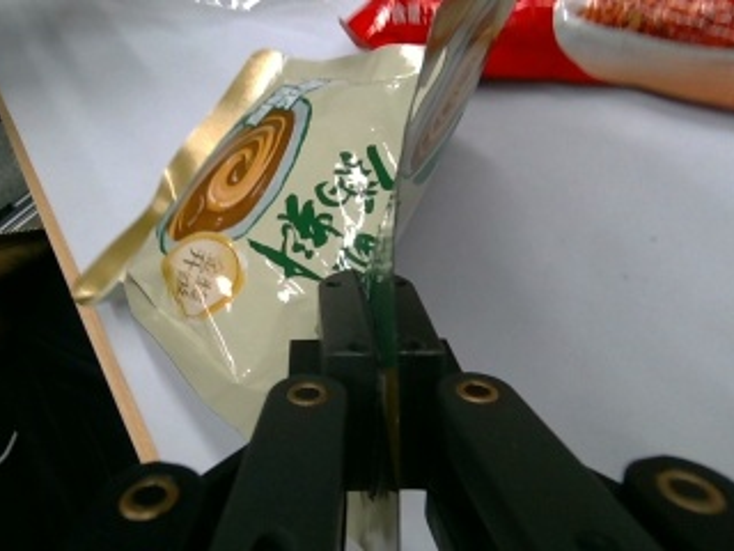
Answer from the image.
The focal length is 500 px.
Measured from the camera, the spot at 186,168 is 18.2 centimetres away.
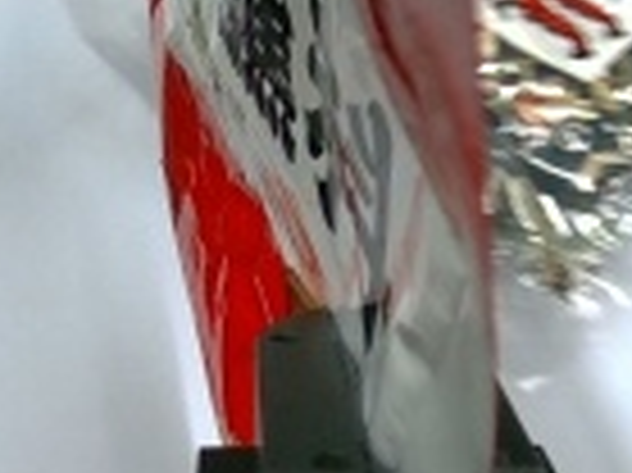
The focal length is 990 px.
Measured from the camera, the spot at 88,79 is 33.7 centimetres away.
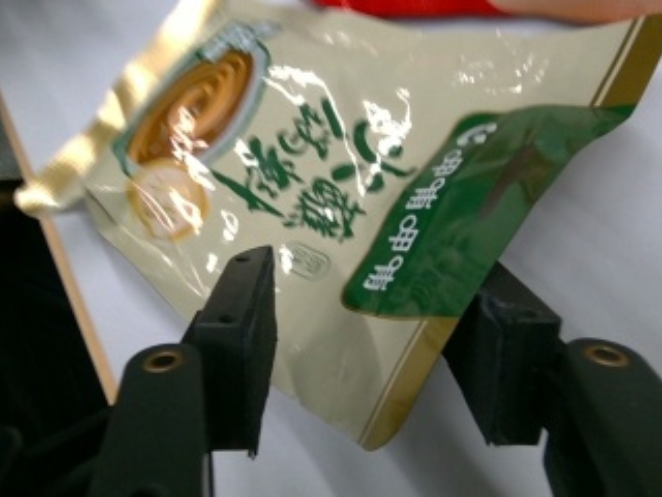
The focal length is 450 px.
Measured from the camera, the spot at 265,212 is 14.7 centimetres away.
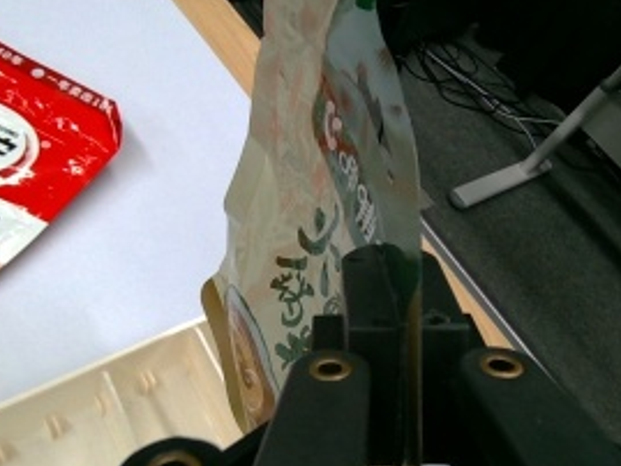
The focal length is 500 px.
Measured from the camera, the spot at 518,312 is 135.2 centimetres away.
